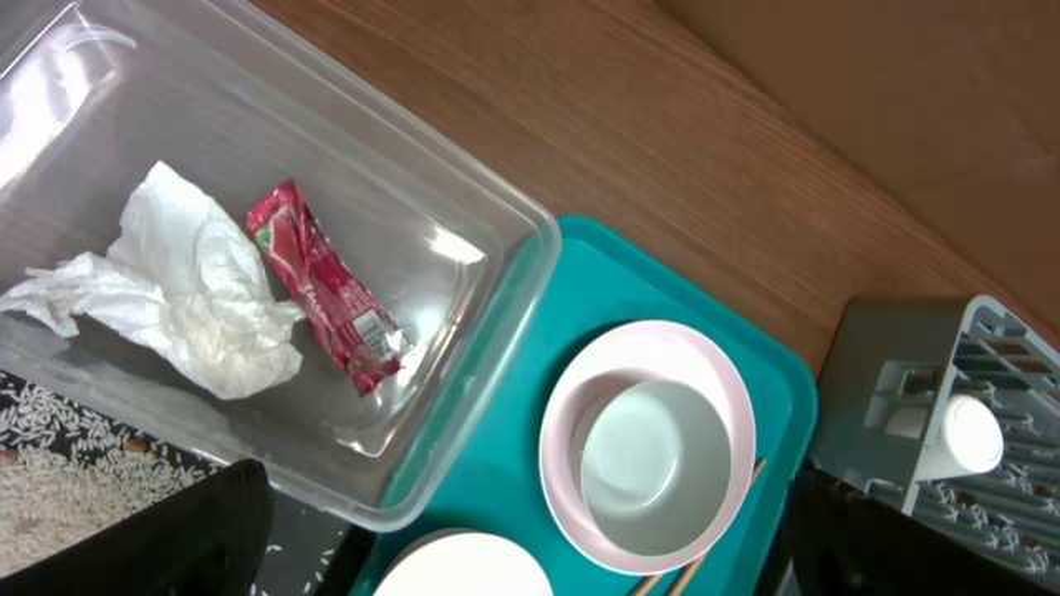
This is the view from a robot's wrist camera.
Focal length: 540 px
<question>For someone looking through this camera's viewfinder, is the red wrapper on their right or left?</question>
<answer>left</answer>
<question>Dragging the red wrapper to the left in the image: away from the centre or toward the centre?</question>
<answer>away from the centre</answer>
